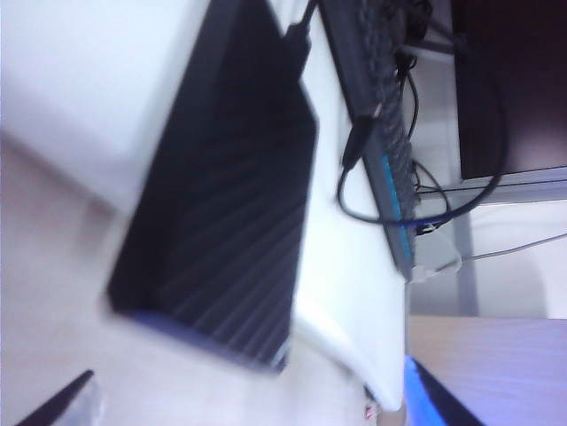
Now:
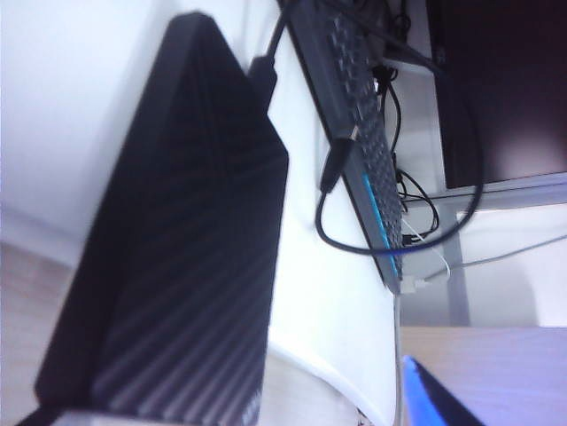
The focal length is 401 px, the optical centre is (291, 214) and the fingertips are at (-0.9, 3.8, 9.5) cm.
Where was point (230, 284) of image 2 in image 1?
[266, 233]
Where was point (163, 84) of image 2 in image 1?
[215, 33]
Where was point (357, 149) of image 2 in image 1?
[378, 129]
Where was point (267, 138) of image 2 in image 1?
[300, 102]
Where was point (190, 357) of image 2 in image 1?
[234, 289]
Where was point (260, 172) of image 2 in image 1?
[293, 134]
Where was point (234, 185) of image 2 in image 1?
[271, 140]
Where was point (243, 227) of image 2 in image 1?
[278, 181]
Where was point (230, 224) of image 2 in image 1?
[268, 175]
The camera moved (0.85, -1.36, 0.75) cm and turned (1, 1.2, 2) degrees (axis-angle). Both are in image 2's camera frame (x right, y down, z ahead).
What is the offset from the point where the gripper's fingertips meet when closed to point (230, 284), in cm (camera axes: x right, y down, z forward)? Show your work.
In image 1: (266, 233)
Lens distortion: small
Without the rotation = (266, 233) rotated by (-1, -1.2, -2) degrees = (258, 241)
Shift in y = 241 - 284 = -43 px
Pixels from centre = 241 - 214 = 27 px
Depth = (focal length * move down - pixels from centre * move ahead) / shift = (401 * (-1.36) - 27 * 0.75) / (-43) = (-545.36 - 20.25) / (-43) = -565.61 / (-43) = 13.2 cm
Right of the camera = (x - centre x) * depth / focal length = (230 - 291) * 13.2 / 401 = -2.0 cm
Down from the camera = (y - centre y) * depth / focal length = (284 - 214) * 13.2 / 401 = 2.3 cm
Offset = (right, down, depth) - fingertips = (-2.0, 2.3, 13.2) - (-0.9, 3.8, 9.5) = (-1.1, -1.5, 3.7) cm
Between the fingers? no
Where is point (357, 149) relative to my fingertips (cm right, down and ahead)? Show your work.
In image 1: (378, 129)
Lens distortion: small
Without the rotation = (378, 129) rotated by (-1, -1.2, -2) degrees = (366, 134)
Shift in y = 134 - 149 = -15 px
Pixels from centre = 134 - 214 = -80 px
Depth = (focal length * move down - pixels from centre * move ahead) / shift = (401 * (-1.36) - (-80) * 0.75) / (-15) = (-545.36 - (-60)) / (-15) = -485.36 / (-15) = 32.4 cm
Right of the camera = (x - centre x) * depth / focal length = (357 - 291) * 32.4 / 401 = 5.3 cm
Down from the camera = (y - centre y) * depth / focal length = (149 - 214) * 32.4 / 401 = -5.3 cm
Offset = (right, down, depth) - fingertips = (5.3, -5.3, 32.4) - (-0.9, 3.8, 9.5) = (6.2, -9.1, 22.9) cm
Between the fingers? no
